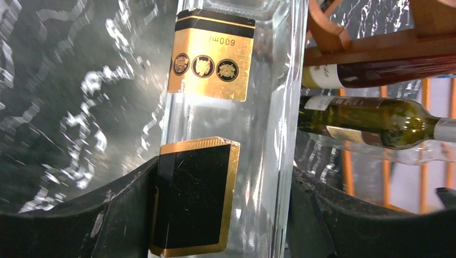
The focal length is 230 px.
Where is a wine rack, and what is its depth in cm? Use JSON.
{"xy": [428, 40], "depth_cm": 21.5}
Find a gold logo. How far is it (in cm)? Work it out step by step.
Pixel: (203, 65)
Edges: (203, 55), (203, 77)
Size in pixels = 77 − 55 = 22 px
True size ≈ 1.0 cm
Distance from the camera = focal length × true size / size in pixels = 230 × 1.0 / 22 = 10.5 cm
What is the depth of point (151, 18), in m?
0.310
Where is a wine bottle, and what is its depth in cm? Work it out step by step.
Pixel: (390, 123)
Edges: (375, 146), (379, 98)
Size in pixels = √((379 − 375)² + (146 − 98)²) = 48 px
True size ≈ 7.0 cm
Distance from the camera = focal length × true size / size in pixels = 230 × 7.0 / 48 = 33.5 cm
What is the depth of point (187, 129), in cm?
10.3
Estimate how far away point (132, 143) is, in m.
0.324
